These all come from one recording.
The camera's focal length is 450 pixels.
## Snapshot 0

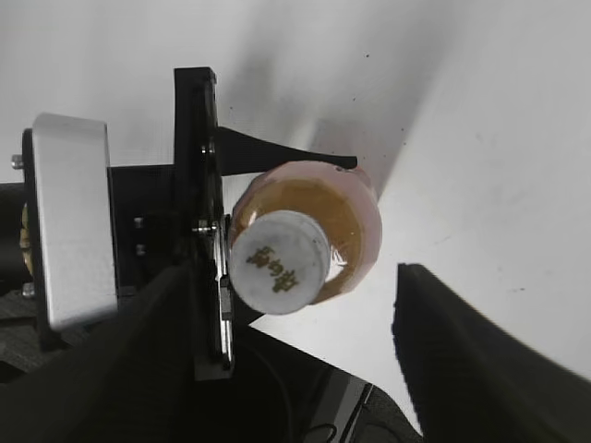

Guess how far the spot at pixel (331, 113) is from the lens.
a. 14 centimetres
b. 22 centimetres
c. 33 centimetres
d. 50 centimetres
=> c.
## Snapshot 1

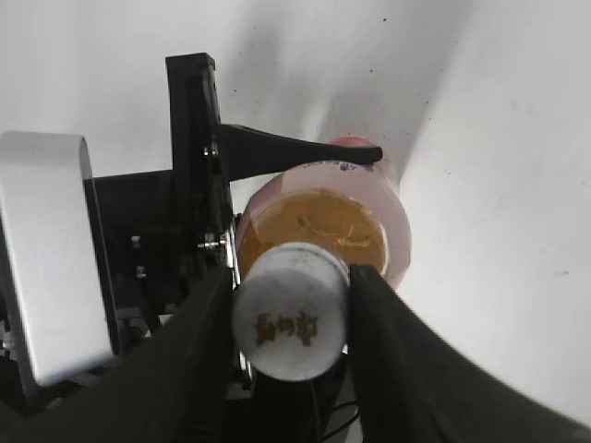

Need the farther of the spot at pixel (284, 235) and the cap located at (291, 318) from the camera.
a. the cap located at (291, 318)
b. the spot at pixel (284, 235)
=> b.
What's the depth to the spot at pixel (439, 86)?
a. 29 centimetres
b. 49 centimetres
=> a.
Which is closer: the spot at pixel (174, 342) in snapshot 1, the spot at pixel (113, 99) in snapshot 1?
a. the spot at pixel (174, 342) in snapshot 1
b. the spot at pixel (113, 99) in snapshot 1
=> a.
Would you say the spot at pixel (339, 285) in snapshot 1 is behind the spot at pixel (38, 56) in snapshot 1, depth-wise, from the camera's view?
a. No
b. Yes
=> a.
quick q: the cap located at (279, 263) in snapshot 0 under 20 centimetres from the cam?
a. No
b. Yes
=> b.
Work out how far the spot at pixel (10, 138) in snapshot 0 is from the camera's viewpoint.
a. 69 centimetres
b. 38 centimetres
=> b.
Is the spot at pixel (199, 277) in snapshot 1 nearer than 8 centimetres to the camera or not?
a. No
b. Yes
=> a.
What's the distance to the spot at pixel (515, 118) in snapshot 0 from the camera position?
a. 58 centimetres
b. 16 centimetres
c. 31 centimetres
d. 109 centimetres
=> c.
